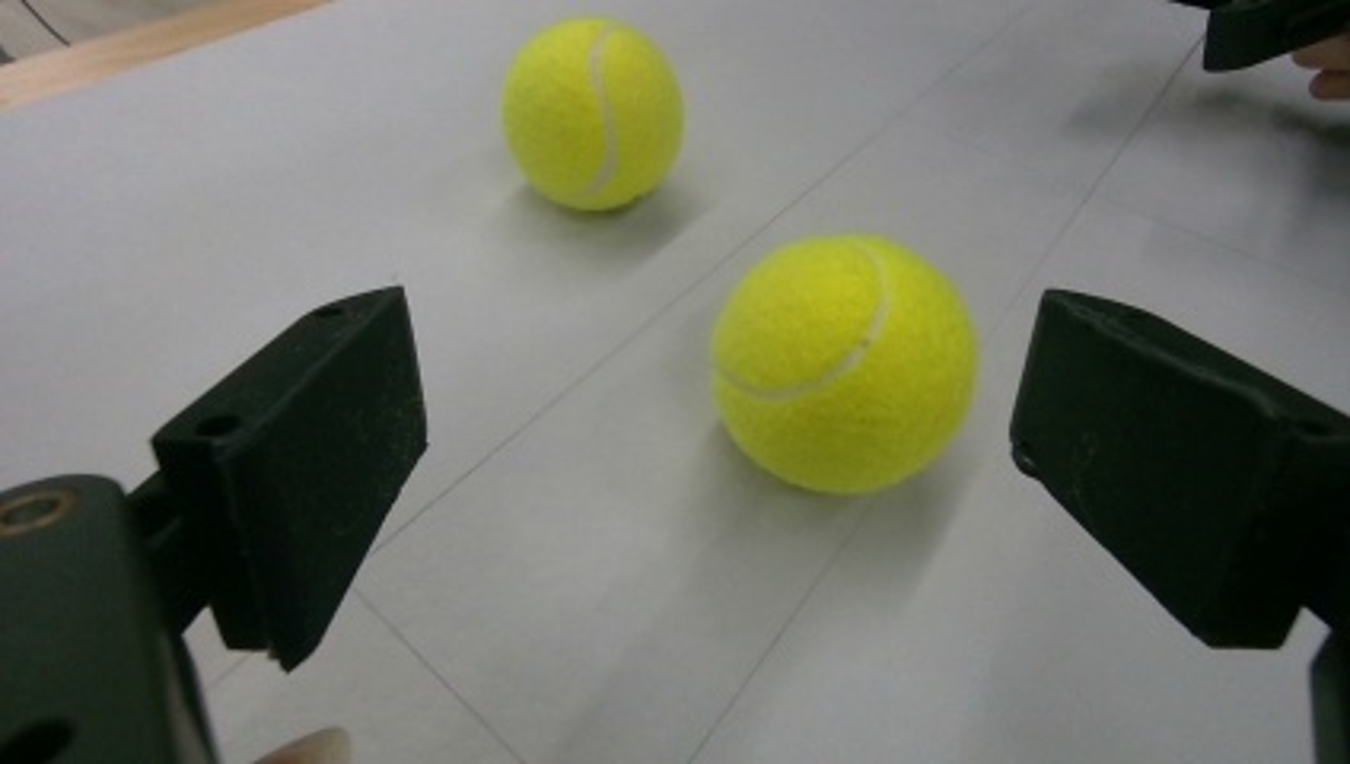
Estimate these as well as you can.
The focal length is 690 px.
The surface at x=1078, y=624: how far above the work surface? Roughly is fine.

It's 0 in up.

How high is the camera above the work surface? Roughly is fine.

The camera is at 6 in.

